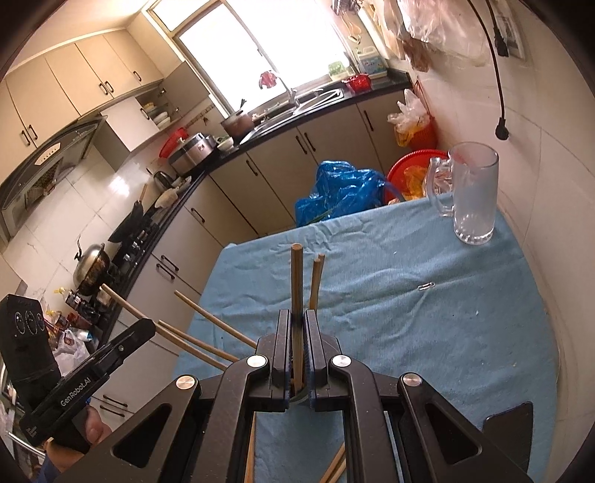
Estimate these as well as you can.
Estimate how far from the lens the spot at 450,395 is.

~19.0 centimetres

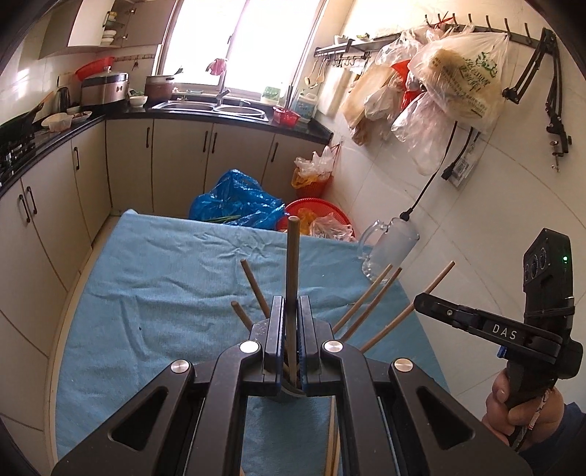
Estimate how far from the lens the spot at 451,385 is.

~42.1 centimetres

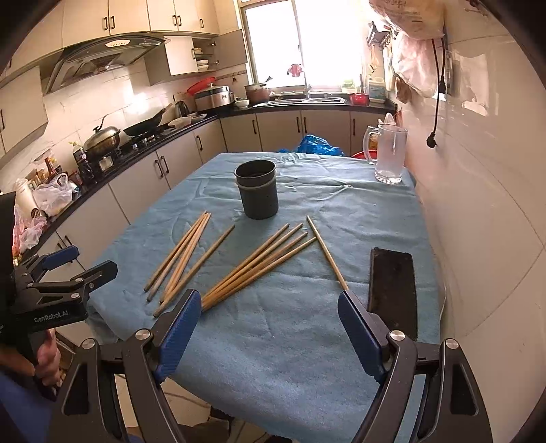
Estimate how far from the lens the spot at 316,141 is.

~100.9 centimetres

